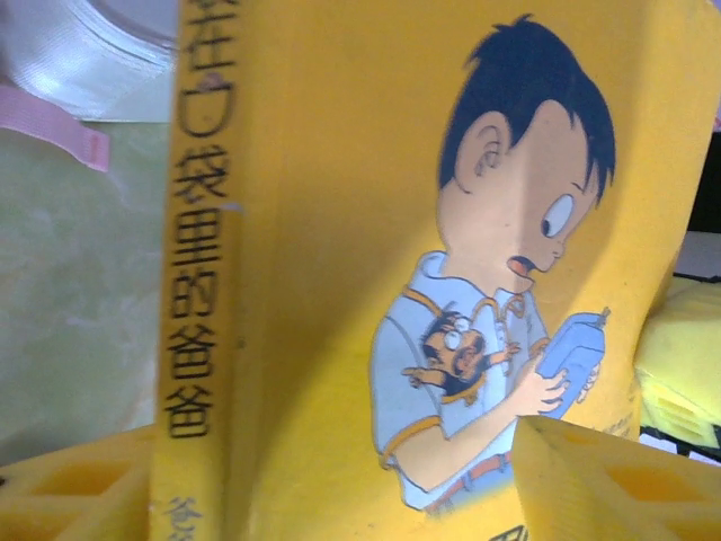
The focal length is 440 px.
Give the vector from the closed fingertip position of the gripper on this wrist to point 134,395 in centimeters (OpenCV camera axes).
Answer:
(-14.4, 4.9, 18.2)

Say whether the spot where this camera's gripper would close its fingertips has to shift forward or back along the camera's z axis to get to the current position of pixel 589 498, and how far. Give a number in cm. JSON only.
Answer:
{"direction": "back", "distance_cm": 3.4}

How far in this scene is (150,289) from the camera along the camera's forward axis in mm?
303

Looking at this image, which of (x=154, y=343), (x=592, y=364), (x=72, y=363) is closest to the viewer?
(x=592, y=364)

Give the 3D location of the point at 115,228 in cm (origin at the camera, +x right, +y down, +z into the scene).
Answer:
(-16.2, -2.8, 29.1)

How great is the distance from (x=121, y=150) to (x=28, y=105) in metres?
0.06

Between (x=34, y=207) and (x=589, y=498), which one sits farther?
(x=34, y=207)

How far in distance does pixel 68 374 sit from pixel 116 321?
42mm

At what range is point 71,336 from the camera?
0.25 meters

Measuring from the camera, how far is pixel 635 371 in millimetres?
134

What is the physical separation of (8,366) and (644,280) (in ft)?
0.94

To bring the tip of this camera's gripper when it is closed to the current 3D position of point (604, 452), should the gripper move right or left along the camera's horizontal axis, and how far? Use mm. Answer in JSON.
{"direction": "right", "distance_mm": 39}

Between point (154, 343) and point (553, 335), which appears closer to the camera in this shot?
point (553, 335)

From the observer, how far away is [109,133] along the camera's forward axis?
0.30 meters

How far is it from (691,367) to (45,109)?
33.5 centimetres

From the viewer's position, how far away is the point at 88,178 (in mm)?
282

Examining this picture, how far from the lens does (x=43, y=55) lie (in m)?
0.23

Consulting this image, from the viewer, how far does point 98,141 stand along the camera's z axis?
0.955 ft

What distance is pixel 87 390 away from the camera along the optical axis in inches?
10.03

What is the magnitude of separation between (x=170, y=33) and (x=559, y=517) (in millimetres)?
282

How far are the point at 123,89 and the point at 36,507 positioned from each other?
0.873 ft

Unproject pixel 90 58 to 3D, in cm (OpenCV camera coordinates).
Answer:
(-14.3, -11.2, 23.1)

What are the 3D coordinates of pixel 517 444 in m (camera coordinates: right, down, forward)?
(0.031, 0.035, 0.088)

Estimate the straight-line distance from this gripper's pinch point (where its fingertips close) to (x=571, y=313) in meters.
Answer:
0.06

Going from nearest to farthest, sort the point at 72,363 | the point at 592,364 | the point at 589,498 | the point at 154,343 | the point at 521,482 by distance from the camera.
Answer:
1. the point at 589,498
2. the point at 521,482
3. the point at 592,364
4. the point at 72,363
5. the point at 154,343

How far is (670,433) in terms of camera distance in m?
0.15

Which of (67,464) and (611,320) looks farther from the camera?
(611,320)
